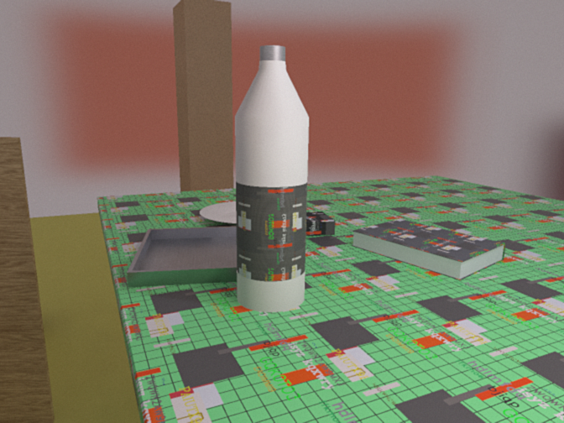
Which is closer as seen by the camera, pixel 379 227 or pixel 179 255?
pixel 179 255

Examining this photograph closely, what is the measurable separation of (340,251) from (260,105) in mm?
359

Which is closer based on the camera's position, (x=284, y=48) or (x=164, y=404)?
(x=164, y=404)

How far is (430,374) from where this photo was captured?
414 millimetres

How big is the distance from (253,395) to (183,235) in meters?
0.483

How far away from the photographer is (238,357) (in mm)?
441

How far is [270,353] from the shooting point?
1.471 ft

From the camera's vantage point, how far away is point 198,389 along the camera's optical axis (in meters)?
0.391

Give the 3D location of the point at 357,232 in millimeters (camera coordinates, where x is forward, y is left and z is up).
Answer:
(786, -135, -37)

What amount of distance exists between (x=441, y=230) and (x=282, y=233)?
40.7cm

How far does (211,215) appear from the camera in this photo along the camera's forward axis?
3.180 ft

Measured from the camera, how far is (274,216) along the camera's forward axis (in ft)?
1.677

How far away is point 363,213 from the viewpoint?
3.444ft

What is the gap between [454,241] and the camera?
73.6 cm

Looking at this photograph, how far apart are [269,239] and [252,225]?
0.027 meters

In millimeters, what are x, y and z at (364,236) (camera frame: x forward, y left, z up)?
(776, -146, -44)

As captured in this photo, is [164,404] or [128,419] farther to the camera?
[128,419]
